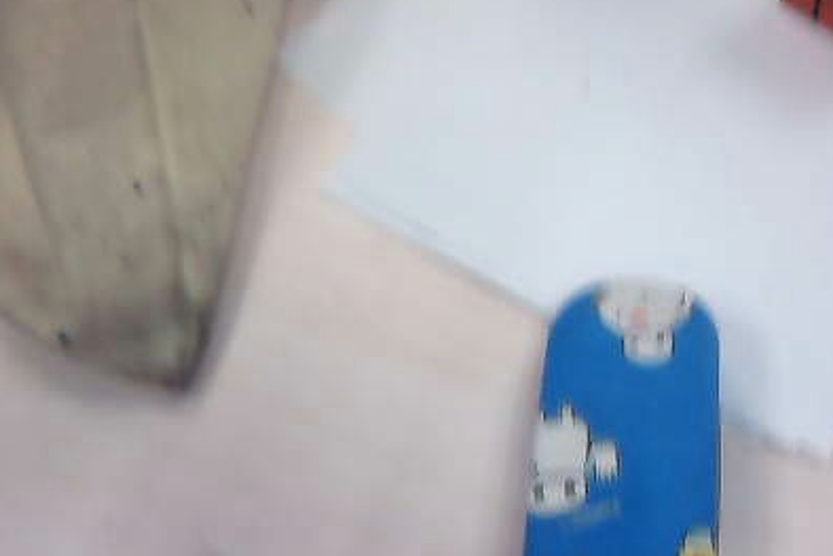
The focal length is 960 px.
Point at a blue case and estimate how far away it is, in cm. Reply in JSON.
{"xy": [620, 525], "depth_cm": 30.1}
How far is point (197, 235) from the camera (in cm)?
39.1
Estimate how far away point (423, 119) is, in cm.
42.4
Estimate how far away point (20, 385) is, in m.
0.406
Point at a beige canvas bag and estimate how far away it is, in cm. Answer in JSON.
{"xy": [24, 83], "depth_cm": 36.8}
